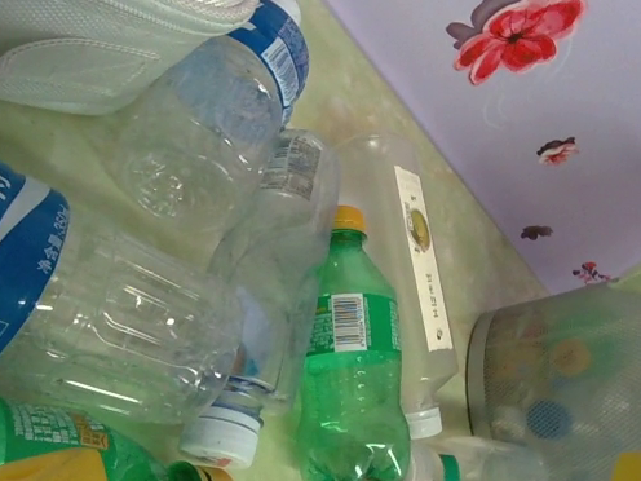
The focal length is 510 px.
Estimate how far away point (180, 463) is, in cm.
19.6
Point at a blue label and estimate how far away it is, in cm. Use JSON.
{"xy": [1, 221], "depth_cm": 13.5}
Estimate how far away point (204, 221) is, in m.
0.244
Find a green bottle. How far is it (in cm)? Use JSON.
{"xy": [352, 438], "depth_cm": 25.6}
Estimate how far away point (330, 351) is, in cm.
26.6
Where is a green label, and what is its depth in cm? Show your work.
Pixel: (354, 322)
Edges: (351, 293), (354, 351)
Apparent size = √((354 − 351)² + (351 − 293)²) = 58 px
Real size ≈ 3.1 cm
Distance from the camera = focal length × real size ÷ apparent size = 510 × 3.1 ÷ 58 = 27.3 cm
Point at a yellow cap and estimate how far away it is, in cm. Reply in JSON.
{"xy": [348, 216], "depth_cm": 30.9}
